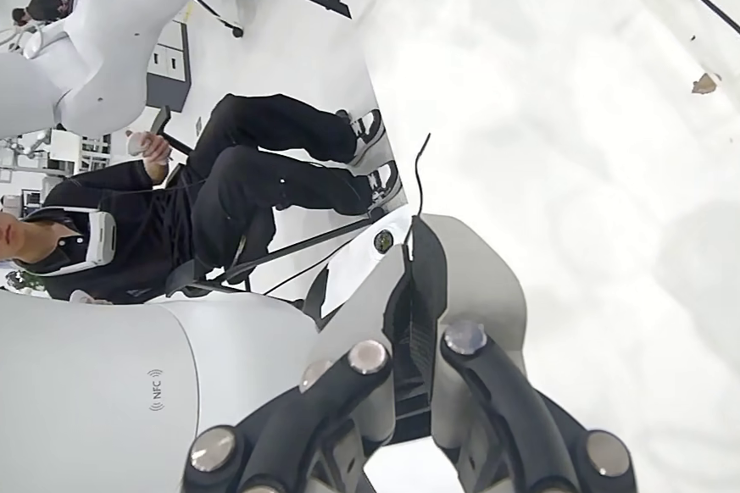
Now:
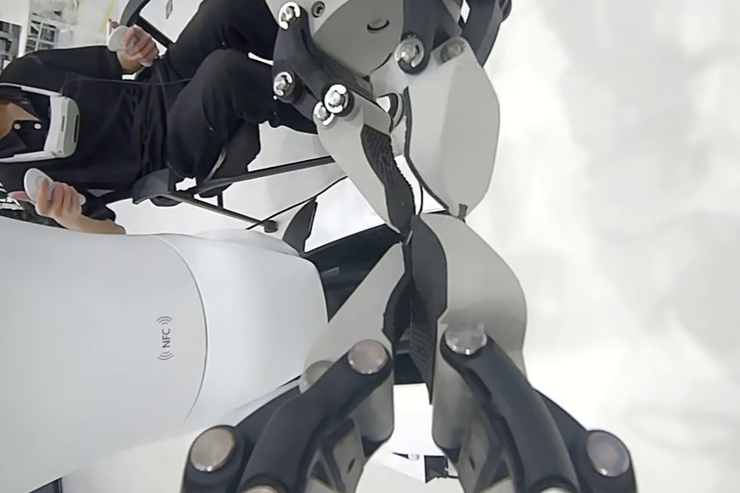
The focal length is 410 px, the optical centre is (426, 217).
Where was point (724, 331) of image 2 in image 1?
[656, 287]
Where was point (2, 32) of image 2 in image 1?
[58, 170]
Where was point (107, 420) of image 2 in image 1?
[102, 472]
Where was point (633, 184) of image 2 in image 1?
[547, 166]
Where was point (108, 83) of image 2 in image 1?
[139, 194]
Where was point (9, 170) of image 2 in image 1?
[56, 282]
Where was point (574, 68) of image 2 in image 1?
[481, 79]
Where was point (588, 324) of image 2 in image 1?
[537, 313]
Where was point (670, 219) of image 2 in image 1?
[583, 190]
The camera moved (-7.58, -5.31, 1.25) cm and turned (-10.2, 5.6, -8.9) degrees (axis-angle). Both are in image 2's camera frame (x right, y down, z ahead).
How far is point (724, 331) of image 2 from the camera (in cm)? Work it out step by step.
Match in image 1: (656, 287)
Lens distortion: too large to triangulate
Depth by eye ≈ 24.2 cm
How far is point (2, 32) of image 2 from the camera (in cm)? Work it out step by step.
Match in image 1: (58, 170)
Lens distortion: too large to triangulate
Depth by eye ≈ 229.9 cm
